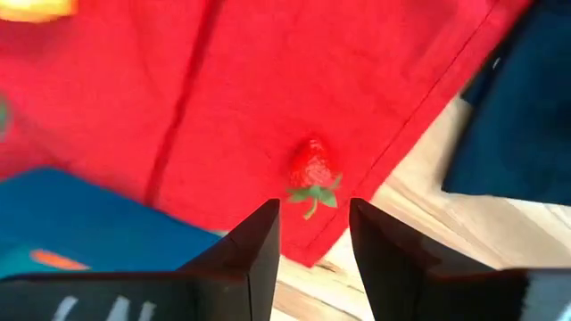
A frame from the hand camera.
Is the strawberry @ 311,168 less than 4 centimetres from the gripper's fingertips? Return a boolean.
False
